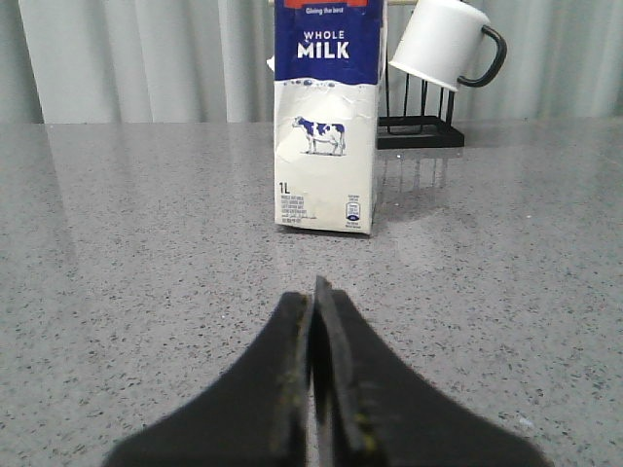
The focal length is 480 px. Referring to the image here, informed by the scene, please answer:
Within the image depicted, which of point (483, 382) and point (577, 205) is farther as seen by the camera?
point (577, 205)

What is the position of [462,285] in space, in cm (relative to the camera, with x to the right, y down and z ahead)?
(9.3, 4.6, 29.6)

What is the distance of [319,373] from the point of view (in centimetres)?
10.7

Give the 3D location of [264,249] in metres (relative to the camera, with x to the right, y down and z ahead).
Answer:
(-0.035, 0.027, 0.347)

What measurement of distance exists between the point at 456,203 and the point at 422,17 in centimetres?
23.0

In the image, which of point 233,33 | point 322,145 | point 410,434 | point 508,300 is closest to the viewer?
point 410,434

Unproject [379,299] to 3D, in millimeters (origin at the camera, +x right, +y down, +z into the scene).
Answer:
(40, 52, 284)

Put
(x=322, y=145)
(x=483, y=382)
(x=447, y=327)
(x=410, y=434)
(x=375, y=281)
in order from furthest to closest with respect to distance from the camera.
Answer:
(x=322, y=145) → (x=375, y=281) → (x=447, y=327) → (x=483, y=382) → (x=410, y=434)

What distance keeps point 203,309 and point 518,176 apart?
35.7 centimetres

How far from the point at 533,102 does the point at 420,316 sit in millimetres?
609

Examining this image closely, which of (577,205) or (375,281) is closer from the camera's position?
(375,281)

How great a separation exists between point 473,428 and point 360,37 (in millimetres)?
285

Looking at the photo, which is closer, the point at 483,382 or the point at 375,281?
the point at 483,382

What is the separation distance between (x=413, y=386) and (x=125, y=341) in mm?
215

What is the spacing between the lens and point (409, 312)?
0.887ft

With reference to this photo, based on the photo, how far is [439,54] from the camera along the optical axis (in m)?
0.52

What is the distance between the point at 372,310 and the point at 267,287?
6.8 centimetres

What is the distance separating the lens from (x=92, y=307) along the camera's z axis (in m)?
0.28

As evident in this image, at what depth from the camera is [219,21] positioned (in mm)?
718

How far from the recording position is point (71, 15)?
0.71 m

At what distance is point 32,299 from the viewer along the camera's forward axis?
29.2 cm

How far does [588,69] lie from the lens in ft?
2.46

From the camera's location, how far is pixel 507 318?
263mm
